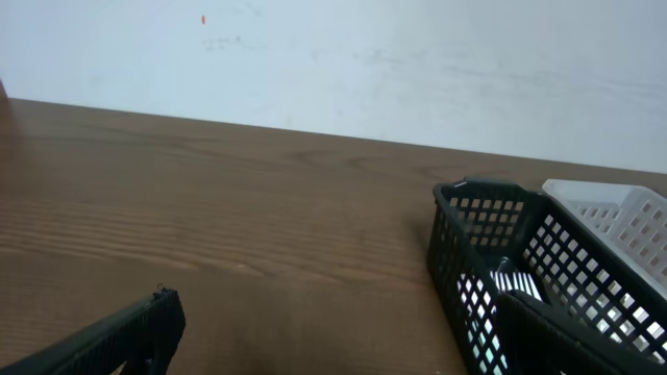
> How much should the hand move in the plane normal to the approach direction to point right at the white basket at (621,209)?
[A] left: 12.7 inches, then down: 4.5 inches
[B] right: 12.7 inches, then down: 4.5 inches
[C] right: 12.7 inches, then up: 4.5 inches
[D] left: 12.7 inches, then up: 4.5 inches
B
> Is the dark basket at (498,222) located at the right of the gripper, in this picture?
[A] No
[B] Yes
B
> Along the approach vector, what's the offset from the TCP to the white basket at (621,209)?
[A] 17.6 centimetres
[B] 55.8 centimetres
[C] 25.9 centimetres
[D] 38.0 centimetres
C
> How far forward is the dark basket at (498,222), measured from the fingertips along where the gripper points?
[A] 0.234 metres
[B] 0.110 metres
A
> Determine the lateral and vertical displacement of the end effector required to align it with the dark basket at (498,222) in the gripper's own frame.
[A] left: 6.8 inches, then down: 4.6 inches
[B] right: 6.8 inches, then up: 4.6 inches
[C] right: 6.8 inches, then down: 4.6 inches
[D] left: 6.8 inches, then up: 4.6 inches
C
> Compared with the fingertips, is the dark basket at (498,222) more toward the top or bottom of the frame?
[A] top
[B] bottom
A
